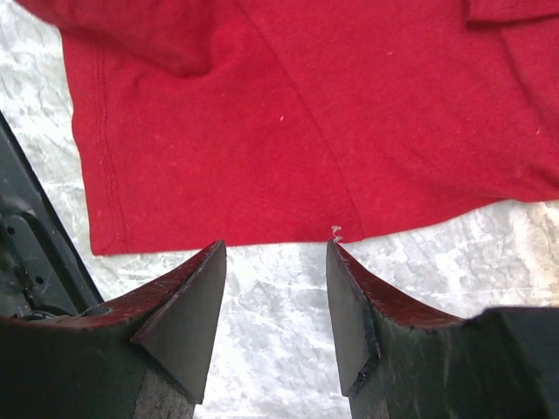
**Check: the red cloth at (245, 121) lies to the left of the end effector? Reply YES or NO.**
YES

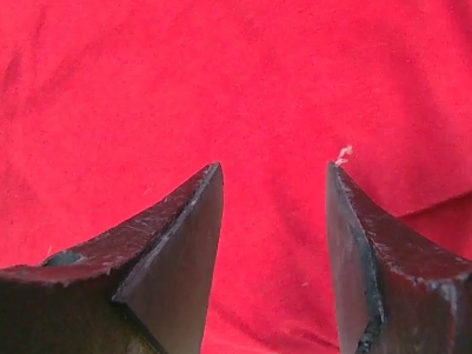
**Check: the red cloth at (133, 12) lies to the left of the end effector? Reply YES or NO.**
YES

